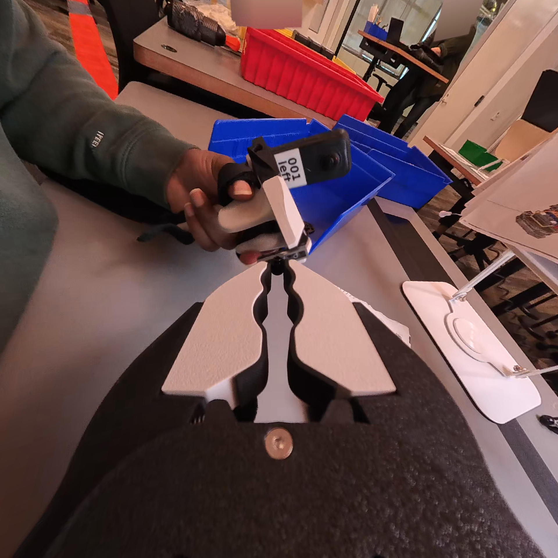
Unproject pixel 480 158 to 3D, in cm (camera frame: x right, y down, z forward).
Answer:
(160.7, -95.8, 186.7)

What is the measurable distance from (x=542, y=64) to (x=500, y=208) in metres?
5.504

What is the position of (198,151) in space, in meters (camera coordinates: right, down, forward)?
(-0.076, -0.121, 0.221)

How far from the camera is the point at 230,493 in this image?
4.3 centimetres

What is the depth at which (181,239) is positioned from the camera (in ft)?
0.961

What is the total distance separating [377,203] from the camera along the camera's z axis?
61.3 cm

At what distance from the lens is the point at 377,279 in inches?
15.81

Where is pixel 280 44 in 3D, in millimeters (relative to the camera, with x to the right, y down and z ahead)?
(3, -567, 566)

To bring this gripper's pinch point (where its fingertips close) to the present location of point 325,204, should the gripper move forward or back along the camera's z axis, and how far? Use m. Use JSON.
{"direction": "forward", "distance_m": 0.351}

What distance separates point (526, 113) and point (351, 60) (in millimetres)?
4663

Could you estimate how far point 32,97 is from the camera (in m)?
0.229

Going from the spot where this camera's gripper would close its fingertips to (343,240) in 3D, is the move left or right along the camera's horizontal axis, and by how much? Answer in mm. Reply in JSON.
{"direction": "right", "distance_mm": 120}

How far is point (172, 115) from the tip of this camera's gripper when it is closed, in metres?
0.537

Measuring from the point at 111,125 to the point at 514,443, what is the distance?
0.594 meters

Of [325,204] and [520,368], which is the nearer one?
[520,368]

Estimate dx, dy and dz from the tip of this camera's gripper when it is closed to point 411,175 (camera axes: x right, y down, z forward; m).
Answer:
(0.337, -0.253, 0.448)

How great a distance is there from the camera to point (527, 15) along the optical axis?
339.1cm

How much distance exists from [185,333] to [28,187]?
0.235 meters

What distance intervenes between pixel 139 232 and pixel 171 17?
0.781 metres

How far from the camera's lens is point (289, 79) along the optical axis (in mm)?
637

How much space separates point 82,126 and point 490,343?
64.1 centimetres

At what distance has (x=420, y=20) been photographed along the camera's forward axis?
14.947 feet

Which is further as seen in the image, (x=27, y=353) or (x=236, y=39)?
(x=236, y=39)

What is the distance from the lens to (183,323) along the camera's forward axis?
0.279ft

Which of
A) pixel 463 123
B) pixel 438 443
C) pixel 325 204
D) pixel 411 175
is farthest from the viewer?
pixel 463 123

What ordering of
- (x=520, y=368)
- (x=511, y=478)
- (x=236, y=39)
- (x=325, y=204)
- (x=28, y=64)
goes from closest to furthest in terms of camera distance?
1. (x=28, y=64)
2. (x=511, y=478)
3. (x=520, y=368)
4. (x=325, y=204)
5. (x=236, y=39)

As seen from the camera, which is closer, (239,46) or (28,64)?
(28,64)
